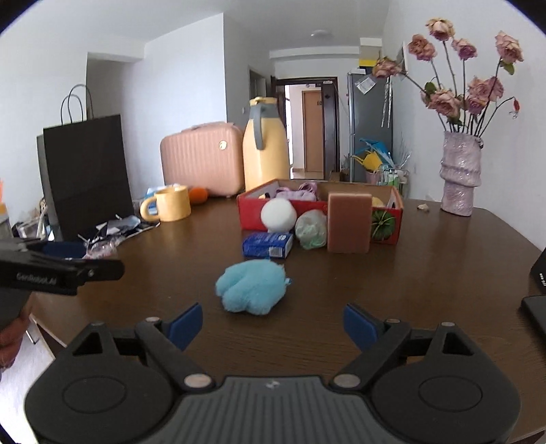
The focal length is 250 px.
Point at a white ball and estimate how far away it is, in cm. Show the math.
Location: (278, 215)
Edges: (260, 215), (297, 215)
Size in the image = 297 - 260 = 37 px
Actual size: about 6.4 cm
Distance from the camera = focal length * actual size / size in the image = 250 * 6.4 / 37 = 43.2 cm
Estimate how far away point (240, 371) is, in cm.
20.8
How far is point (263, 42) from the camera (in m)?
3.234
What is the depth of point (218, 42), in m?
2.269
